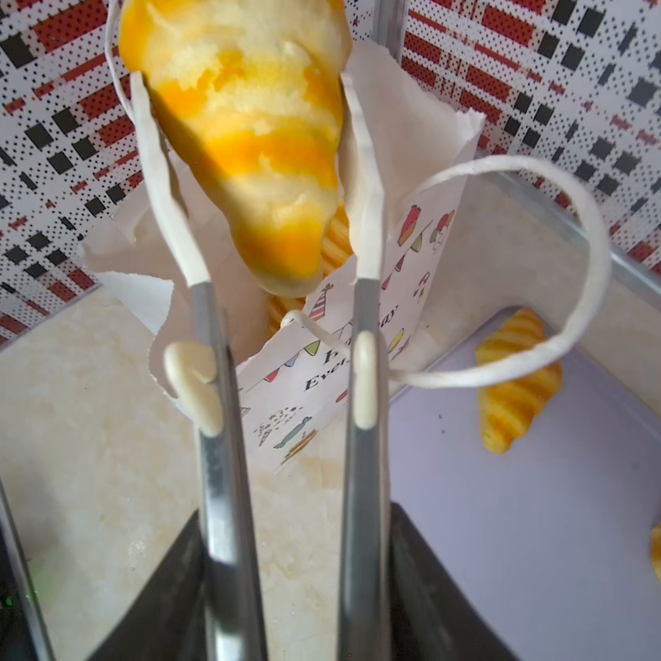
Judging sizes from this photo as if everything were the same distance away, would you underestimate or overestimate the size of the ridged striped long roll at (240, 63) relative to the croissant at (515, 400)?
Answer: Overestimate.
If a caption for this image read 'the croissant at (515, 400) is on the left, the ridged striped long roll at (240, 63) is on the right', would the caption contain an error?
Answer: Yes.
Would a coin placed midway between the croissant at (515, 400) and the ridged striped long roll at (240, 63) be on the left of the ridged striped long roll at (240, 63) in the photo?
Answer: No.
